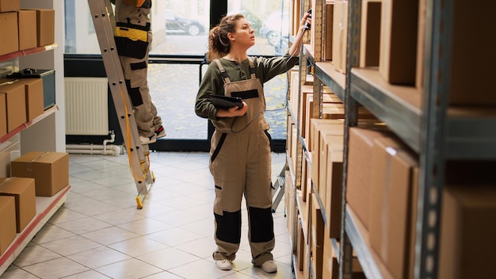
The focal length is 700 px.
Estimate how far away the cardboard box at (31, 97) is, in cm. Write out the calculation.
Endpoints: (23, 78), (31, 121)
Actual size ≈ 29.9 cm
Size in the image = √((31 − 23)² + (121 − 78)²) = 44 px
Distance from the camera = focal length × actual size / size in the image = 700 × 29.9 / 44 = 475.7 cm
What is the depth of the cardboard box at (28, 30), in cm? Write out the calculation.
Endpoints: (26, 9), (27, 49)
Actual size ≈ 26.7 cm
Size in the image = √((27 − 26)² + (49 − 9)²) = 40 px
Distance from the camera = focal length × actual size / size in the image = 700 × 26.7 / 40 = 467.2 cm
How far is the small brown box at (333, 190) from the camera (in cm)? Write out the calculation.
Endpoints: (335, 142), (332, 237)
Actual size ≈ 31.4 cm
Size in the image = √((335 − 332)² + (237 − 142)²) = 95 px
Distance from the camera = focal length × actual size / size in the image = 700 × 31.4 / 95 = 231.4 cm
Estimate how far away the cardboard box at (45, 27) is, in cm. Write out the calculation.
Endpoints: (45, 9), (45, 45)
Actual size ≈ 26.9 cm
Size in the image = 45 − 9 = 36 px
Distance from the camera = focal length × actual size / size in the image = 700 × 26.9 / 36 = 523.1 cm
